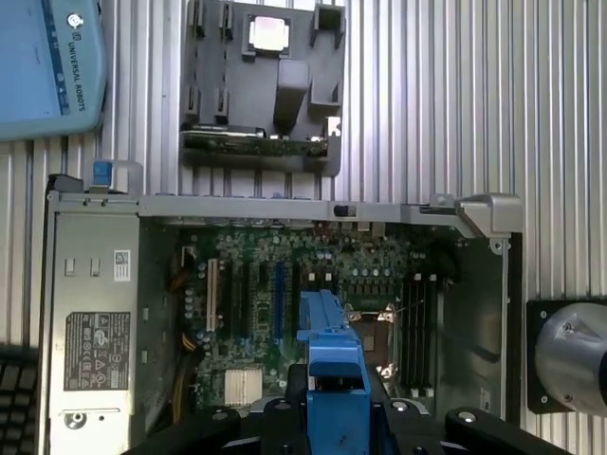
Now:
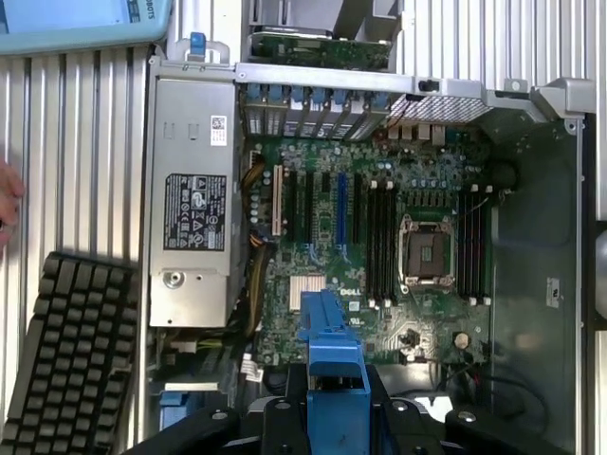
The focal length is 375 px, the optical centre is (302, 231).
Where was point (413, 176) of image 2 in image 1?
[355, 264]
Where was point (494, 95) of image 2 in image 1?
[419, 212]
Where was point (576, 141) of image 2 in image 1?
[501, 261]
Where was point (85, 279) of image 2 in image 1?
[13, 379]
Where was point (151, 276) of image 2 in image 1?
[50, 418]
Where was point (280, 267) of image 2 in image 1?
[216, 360]
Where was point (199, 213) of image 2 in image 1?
[102, 352]
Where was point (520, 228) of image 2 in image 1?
[460, 325]
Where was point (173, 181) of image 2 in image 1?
[74, 320]
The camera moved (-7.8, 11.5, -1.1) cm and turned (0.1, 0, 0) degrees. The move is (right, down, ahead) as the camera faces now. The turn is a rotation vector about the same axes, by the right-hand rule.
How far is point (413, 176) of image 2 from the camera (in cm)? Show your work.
Same point in image 1: (355, 264)
Lens distortion: small
Without the rotation = (355, 264) rotated by (-0.1, 0, 0) degrees = (355, 265)
Parallax in y = 265 - 176 = 89 px
Pixels from centre = 265 - 231 = 34 px
Depth = (focal length · move down - pixels from centre · move ahead) / parallax = (375 · 11.5 - 34 · (-1.1)) / 89 = (4312.5 - (-37.4)) / 89 = 4349.9 / 89 = 48.9 cm
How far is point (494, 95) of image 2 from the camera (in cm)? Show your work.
Same point in image 1: (419, 212)
Lens distortion: small
Without the rotation = (419, 212) rotated by (-0.1, 0, 0) degrees = (419, 213)
Parallax in y = 213 - 95 = 118 px
Pixels from centre = 213 - 231 = -18 px
Depth = (focal length · move down - pixels from centre · move ahead) / parallax = (375 · 11.5 - (-18) · (-1.1)) / 118 = (4312.5 - 19.8) / 118 = 4292.7 / 118 = 36.4 cm
